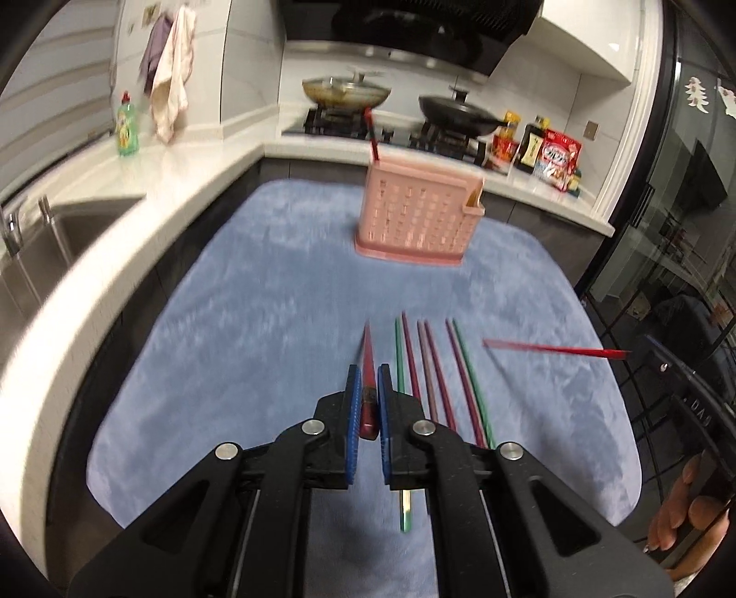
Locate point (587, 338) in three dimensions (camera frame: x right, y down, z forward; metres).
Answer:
(0.391, 0.072, 0.392)

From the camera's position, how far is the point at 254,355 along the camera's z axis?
0.908 ft

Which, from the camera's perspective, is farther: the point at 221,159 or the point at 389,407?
the point at 221,159

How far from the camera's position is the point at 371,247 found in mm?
432

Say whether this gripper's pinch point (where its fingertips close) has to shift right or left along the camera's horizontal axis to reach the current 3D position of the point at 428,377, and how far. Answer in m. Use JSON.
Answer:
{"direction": "right", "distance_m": 0.064}

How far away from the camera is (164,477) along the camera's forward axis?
0.162 metres

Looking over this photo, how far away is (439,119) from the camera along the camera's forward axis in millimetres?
829

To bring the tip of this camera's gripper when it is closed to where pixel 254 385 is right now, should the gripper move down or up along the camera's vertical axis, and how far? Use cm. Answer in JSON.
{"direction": "down", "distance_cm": 5.1}

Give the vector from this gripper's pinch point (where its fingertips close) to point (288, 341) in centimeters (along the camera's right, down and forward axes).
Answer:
(-8.8, 1.2, 16.7)

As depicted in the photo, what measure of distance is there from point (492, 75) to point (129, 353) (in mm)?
1567

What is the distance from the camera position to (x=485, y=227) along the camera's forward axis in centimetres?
60.7

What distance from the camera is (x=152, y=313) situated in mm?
344

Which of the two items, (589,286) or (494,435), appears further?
(589,286)

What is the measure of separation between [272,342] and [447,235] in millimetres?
296

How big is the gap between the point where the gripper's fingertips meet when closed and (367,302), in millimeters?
233

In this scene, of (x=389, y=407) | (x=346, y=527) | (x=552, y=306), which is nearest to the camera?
(x=389, y=407)

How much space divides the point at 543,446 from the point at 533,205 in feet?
2.632

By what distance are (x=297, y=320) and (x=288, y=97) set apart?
1.225 m

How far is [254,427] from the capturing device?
0.731 feet

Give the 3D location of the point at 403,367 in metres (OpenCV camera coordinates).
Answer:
(0.038, 0.075, 0.301)

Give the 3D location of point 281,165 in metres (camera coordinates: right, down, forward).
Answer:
(-0.252, -0.385, 0.728)

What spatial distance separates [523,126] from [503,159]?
11.74 inches

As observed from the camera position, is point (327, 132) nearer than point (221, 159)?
No

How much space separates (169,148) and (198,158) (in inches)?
8.86

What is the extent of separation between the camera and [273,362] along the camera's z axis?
0.275 m

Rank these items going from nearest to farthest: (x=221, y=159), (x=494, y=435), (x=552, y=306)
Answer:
(x=494, y=435)
(x=552, y=306)
(x=221, y=159)

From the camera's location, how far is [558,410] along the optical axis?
28.4 cm
